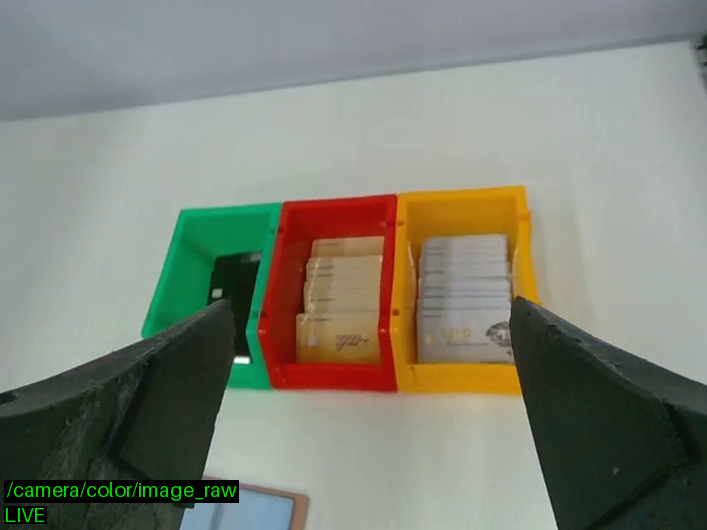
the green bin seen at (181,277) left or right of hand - Left.
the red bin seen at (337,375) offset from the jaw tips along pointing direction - 10.3cm.
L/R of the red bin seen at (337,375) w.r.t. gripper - Left.
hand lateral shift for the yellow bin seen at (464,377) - Right by 7.1cm.
